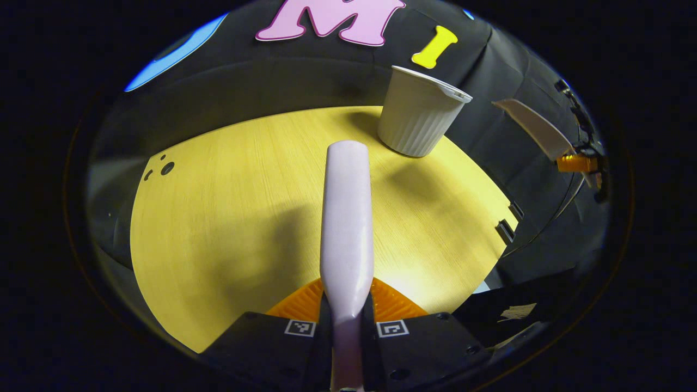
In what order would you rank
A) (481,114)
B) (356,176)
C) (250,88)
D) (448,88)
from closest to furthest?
(356,176)
(448,88)
(250,88)
(481,114)

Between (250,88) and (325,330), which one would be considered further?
(250,88)

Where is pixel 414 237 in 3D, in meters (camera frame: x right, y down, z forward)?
(0.126, 0.082, 0.308)

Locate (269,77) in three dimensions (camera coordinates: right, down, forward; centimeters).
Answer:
(-21.8, -38.9, 33.4)

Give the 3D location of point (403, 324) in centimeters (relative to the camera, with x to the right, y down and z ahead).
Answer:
(2.9, 7.3, 6.4)

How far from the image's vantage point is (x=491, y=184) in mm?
491

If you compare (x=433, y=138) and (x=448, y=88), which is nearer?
(x=448, y=88)

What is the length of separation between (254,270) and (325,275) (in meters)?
0.187

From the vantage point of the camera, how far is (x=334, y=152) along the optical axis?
0.481 ft

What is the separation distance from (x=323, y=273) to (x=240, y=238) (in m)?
0.218

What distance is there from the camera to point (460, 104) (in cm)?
28.2

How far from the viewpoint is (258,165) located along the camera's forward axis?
35.1 centimetres

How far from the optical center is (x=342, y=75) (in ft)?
1.420

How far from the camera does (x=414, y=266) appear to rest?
0.889 feet

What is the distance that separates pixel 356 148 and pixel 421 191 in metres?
0.294

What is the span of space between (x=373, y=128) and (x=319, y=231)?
0.429 metres

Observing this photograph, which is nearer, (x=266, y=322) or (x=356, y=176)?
(x=266, y=322)

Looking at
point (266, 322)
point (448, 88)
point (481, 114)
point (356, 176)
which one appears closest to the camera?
point (266, 322)

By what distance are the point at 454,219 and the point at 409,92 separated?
0.350 m

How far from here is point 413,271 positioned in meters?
0.264

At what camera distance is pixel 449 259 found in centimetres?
28.7

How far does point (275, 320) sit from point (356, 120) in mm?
622

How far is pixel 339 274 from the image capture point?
0.103m
